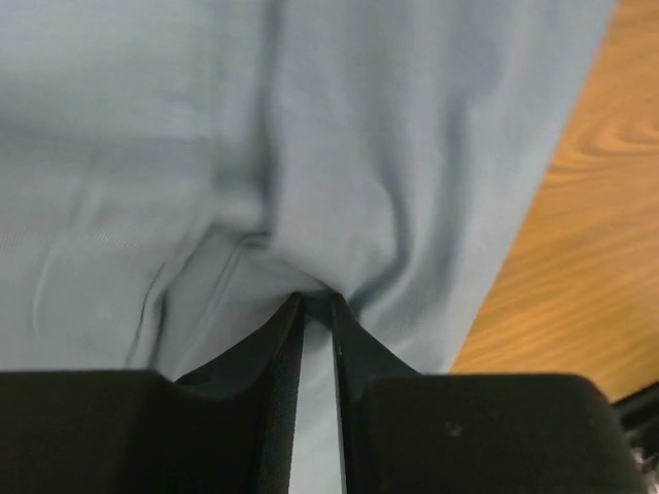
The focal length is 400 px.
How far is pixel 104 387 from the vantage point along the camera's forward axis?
3.3 centimetres

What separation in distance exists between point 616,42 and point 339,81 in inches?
4.46

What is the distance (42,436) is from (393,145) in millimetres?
130

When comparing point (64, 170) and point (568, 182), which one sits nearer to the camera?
point (64, 170)

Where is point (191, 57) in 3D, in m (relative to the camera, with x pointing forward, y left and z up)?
(0.112, 0.040, 0.055)

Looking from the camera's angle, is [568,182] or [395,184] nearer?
[395,184]

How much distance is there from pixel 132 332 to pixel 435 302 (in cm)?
11.7

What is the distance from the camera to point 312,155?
0.437 ft

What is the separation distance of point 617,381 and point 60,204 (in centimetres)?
31.4

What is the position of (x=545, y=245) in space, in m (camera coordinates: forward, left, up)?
(0.185, -0.098, 0.003)

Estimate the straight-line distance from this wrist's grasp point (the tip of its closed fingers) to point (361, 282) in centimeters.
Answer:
2.1

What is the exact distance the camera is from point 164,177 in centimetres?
11.9

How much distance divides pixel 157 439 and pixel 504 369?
8.30 inches

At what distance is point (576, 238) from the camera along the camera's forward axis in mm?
190

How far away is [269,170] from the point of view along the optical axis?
131 millimetres

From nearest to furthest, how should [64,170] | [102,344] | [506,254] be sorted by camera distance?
[64,170]
[102,344]
[506,254]

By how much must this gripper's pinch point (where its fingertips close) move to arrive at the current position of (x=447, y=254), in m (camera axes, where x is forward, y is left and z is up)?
(0.015, -0.053, 0.018)

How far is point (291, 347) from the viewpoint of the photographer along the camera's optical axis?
0.361ft

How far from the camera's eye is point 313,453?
6.90 inches

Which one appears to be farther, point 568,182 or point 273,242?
point 568,182

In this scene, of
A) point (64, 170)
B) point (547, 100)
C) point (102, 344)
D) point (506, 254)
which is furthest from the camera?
point (506, 254)

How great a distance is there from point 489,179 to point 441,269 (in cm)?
4.0

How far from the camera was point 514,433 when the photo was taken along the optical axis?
0.101 ft

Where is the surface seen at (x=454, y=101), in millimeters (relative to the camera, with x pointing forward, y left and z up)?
(143, -44, 54)

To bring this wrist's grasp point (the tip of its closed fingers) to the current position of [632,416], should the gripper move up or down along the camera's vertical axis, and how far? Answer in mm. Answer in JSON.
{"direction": "down", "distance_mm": 95}

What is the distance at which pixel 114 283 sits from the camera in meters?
0.13

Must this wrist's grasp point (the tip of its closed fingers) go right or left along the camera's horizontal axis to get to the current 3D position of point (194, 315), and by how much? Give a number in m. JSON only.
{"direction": "left", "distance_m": 0.042}
